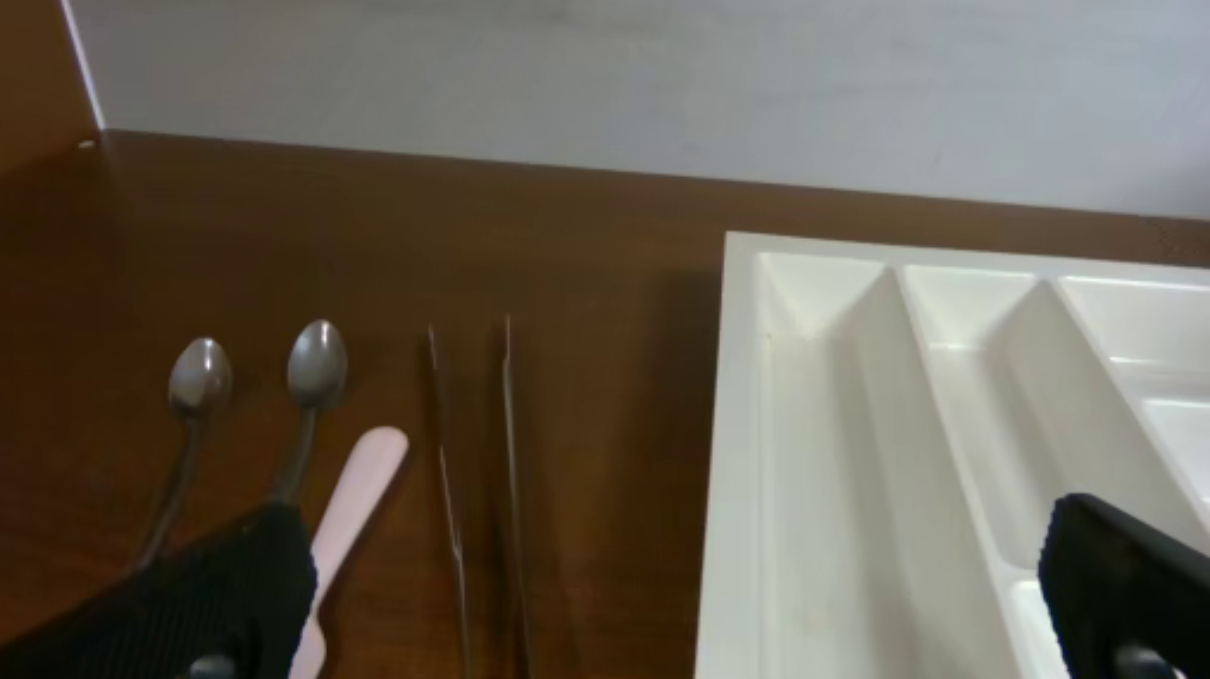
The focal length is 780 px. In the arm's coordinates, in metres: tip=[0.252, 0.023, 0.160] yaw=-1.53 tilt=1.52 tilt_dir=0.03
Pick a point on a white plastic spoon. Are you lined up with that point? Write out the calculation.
White plastic spoon: pixel (377, 456)
Where the gripper would land, going straight down: below the image
Offset right in the image: about -0.123 m
Offset up in the image: about 0.184 m
Image right, in the arm's axes = (cos(yaw), sin(yaw)) = (cos(-1.53), sin(-1.53)) = (0.041, -0.999)
Image up, in the arm's axes = (-sin(yaw), cos(yaw)) = (0.999, 0.041)
Move = offset right * image right + offset up * image up = -0.123 * (0.041, -0.999) + 0.184 * (0.999, 0.041) = (0.179, 0.130) m
Target = tip + move = (0.252, 0.023) + (0.179, 0.130) = (0.431, 0.153) m
Distance to move = sqrt(0.179^2 + 0.130^2) = 0.221 m
Lined up (within 0.02 m)? 0.221 >= 0.02, so no
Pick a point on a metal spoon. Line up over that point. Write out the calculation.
Metal spoon: pixel (317, 356)
Where the gripper would land, going straight down: below the image
Offset right in the image: about -0.167 m
Offset up in the image: about 0.237 m
Image right, in the arm's axes = (cos(yaw), sin(yaw)) = (cos(-1.53), sin(-1.53)) = (0.041, -0.999)
Image up, in the arm's axes = (-sin(yaw), cos(yaw)) = (0.999, 0.041)
Move = offset right * image right + offset up * image up = -0.167 * (0.041, -0.999) + 0.237 * (0.999, 0.041) = (0.230, 0.177) m
Target = tip + move = (0.252, 0.023) + (0.230, 0.177) = (0.482, 0.200) m
Distance to move = sqrt(0.230^2 + 0.177^2) = 0.290 m
Already lined up (within 0.02 m)? 0.290 >= 0.02, so no
